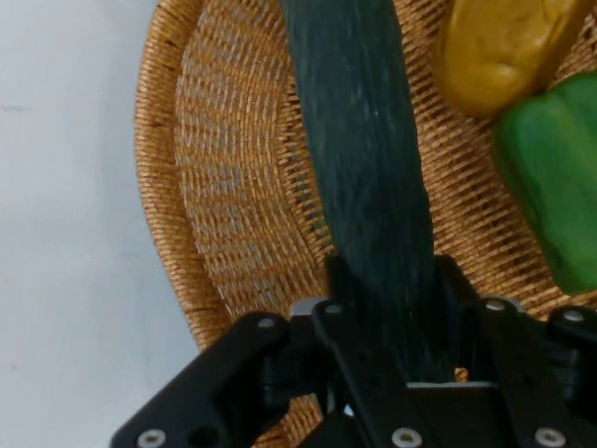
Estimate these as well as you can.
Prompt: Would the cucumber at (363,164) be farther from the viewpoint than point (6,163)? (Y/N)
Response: N

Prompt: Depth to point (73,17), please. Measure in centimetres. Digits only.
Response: 35.5

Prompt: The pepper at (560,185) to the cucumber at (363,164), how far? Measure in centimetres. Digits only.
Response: 9.9

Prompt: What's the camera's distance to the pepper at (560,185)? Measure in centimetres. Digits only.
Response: 22.9

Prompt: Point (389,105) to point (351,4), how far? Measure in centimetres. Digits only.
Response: 3.0

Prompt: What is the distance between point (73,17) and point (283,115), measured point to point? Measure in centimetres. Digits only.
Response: 15.1

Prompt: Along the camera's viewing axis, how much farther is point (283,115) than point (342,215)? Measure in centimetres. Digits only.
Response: 12.5

